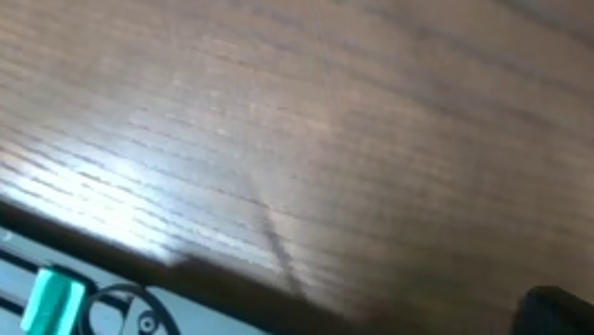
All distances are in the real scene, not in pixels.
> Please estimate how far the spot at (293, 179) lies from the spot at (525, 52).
About 4 inches.
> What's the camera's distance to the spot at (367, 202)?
About 13 inches.
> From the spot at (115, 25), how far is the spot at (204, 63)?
About 2 inches.
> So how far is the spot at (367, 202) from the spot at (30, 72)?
About 6 inches.
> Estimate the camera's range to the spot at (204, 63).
About 13 inches.
